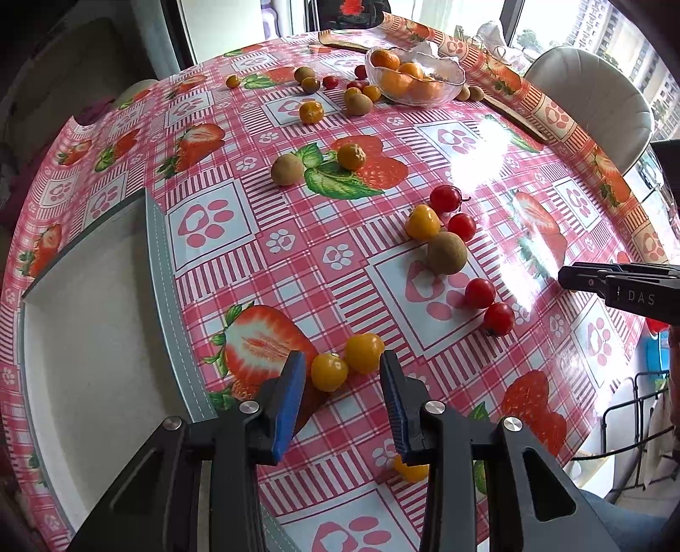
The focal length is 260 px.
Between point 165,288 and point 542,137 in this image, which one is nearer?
point 165,288

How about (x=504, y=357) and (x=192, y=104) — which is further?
(x=192, y=104)

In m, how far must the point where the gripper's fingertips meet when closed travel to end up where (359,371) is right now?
0.013

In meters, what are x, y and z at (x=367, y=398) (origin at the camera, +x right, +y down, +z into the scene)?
(0.014, 0.060, 0.136)

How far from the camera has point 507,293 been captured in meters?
0.161

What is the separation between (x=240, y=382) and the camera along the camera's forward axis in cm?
13.7

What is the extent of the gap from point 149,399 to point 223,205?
0.152m

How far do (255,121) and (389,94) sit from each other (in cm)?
15.1

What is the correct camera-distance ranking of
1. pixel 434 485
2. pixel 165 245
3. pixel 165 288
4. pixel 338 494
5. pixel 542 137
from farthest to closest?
pixel 542 137 → pixel 165 245 → pixel 165 288 → pixel 338 494 → pixel 434 485

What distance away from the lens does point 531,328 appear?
0.151 meters

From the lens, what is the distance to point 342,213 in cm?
18.0

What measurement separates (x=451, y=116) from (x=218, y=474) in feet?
1.167

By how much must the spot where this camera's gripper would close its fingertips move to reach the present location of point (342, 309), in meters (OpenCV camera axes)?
(0.000, -0.023, 0.025)

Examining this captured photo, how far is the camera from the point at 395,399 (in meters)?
0.084

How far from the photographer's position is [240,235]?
17.3 cm

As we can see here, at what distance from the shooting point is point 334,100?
0.245 m

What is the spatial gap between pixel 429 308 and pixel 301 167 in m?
0.136

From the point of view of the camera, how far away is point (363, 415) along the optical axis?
13.3cm

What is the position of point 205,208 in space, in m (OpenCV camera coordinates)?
(-0.109, -0.065, 0.181)

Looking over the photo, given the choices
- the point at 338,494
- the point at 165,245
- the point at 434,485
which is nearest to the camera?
the point at 434,485

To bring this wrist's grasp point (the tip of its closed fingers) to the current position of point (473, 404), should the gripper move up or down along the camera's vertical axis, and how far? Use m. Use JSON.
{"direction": "down", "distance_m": 0.035}

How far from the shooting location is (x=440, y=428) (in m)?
0.067

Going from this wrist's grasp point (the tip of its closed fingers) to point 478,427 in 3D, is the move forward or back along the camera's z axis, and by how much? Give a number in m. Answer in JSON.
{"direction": "back", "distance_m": 0.065}

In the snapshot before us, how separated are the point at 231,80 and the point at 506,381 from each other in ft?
1.492

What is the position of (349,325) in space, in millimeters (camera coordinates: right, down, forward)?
(4, 21, 152)

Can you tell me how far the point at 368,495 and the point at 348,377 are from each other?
7.3 cm
